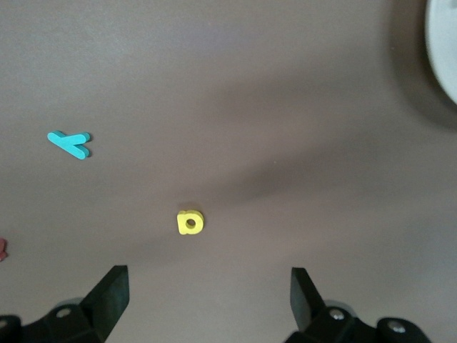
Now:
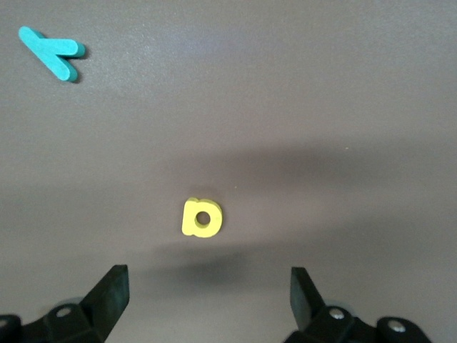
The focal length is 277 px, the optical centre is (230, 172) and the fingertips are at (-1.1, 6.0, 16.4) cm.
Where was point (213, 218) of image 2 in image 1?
[197, 221]
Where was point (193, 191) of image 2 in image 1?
[181, 206]
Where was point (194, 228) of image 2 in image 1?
[186, 229]
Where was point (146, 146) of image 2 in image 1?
[144, 185]
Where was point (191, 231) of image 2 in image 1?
[185, 231]
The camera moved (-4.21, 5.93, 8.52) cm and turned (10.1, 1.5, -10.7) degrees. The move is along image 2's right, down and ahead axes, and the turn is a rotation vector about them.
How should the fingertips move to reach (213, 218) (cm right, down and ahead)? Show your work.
Same point in image 1: (197, 221)
Lens distortion: small
With the camera's turn undone = (197, 221) rotated by (-10.1, -1.5, 10.7) degrees = (174, 265)
Shift in y = 265 - 218 = 47 px
Pixels from centre = 265 - 172 = 93 px
Depth = (focal length * move down - pixels from centre * move ahead) / shift = (277 * 5.93 - 93 * 8.52) / 47 = (1642.61 - 792.36) / 47 = 850.25 / 47 = 18.1 cm
Right of the camera = (x - centre x) * depth / focal length = (213 - 230) * 18.1 / 277 = -1.1 cm
Down from the camera = (y - centre y) * depth / focal length = (218 - 172) * 18.1 / 277 = 3.0 cm
Offset = (right, down, depth) - fingertips = (-1.1, 3.0, 18.1) - (-1.1, 6.0, 16.4) = (0.0, -3.0, 1.7) cm
Between the fingers? no
